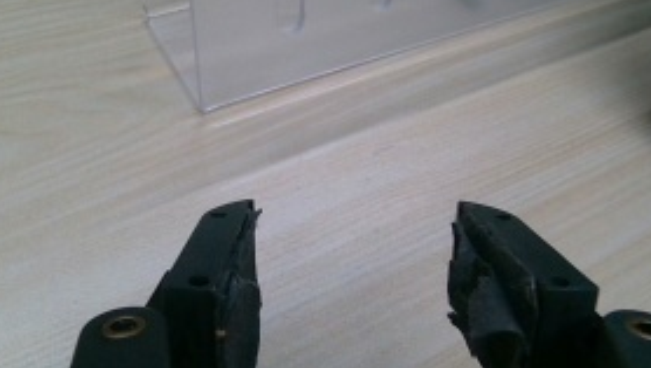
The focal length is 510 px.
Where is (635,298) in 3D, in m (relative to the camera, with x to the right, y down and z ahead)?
(0.105, 0.039, 0.171)

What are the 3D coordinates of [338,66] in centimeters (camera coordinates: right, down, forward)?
(0.5, -4.8, 21.5)

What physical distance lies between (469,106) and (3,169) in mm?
180

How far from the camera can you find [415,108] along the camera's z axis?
0.21 metres

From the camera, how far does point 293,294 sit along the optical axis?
157 mm

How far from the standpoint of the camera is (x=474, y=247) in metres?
0.10

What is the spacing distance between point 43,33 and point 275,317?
160mm

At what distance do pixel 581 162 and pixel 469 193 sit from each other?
54 millimetres

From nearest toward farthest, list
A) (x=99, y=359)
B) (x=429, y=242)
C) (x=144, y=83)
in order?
(x=99, y=359) < (x=429, y=242) < (x=144, y=83)

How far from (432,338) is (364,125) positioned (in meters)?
0.09

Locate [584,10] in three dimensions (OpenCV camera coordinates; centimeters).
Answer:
(13.6, -9.1, 27.7)

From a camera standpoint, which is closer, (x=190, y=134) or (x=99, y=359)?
(x=99, y=359)

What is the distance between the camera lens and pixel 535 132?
215 mm

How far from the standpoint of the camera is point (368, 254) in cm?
16.9

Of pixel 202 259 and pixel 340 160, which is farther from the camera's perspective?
pixel 340 160

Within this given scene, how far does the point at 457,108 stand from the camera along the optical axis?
0.22 m

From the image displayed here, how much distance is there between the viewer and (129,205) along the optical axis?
16.9 cm

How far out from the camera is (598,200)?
19.7cm

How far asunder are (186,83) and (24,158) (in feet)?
0.21

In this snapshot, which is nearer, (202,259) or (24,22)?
(202,259)

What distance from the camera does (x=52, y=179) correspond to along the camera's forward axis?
172 millimetres

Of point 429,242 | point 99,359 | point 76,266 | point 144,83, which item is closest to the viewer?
point 99,359

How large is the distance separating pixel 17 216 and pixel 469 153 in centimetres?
16.3
